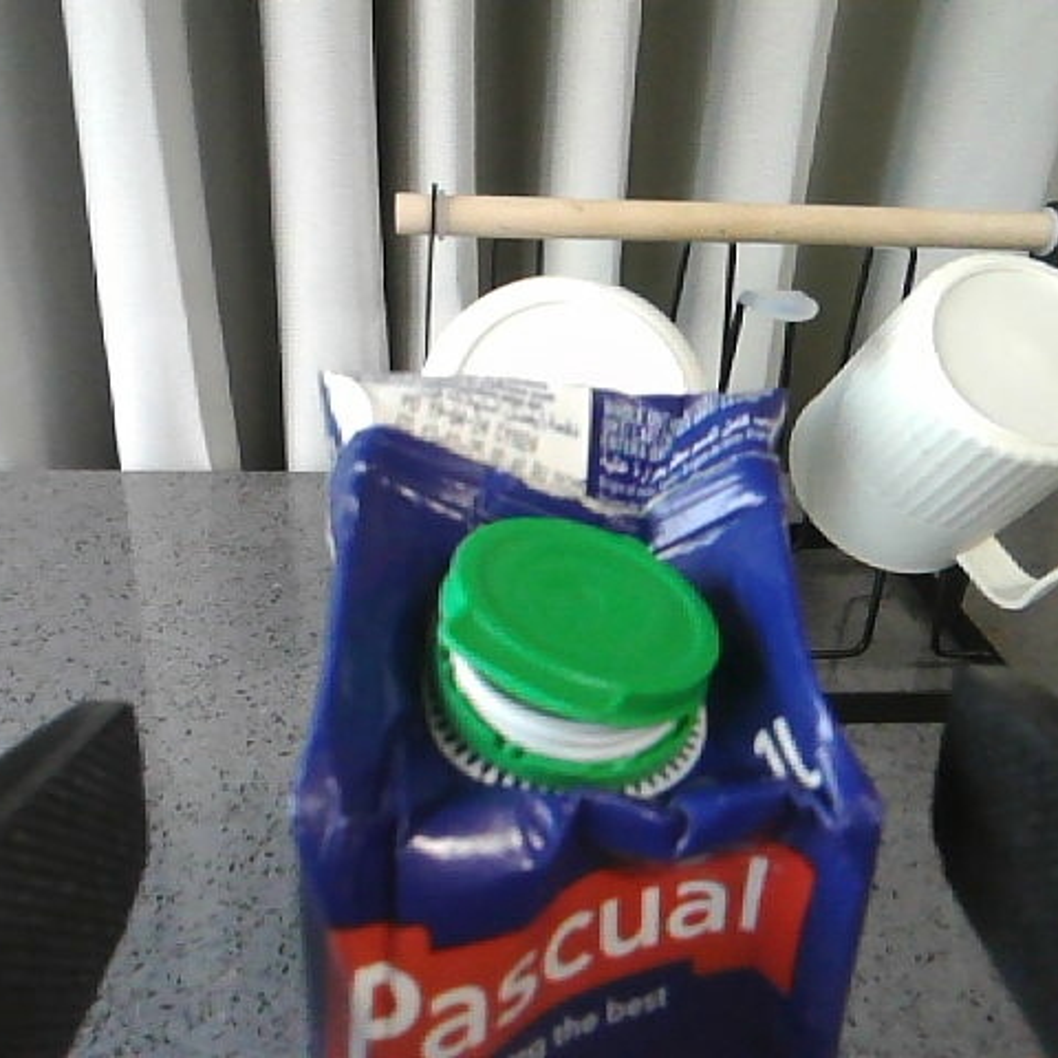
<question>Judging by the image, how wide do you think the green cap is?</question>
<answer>About 2.9cm</answer>
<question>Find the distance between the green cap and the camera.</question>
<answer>About 11.1cm</answer>
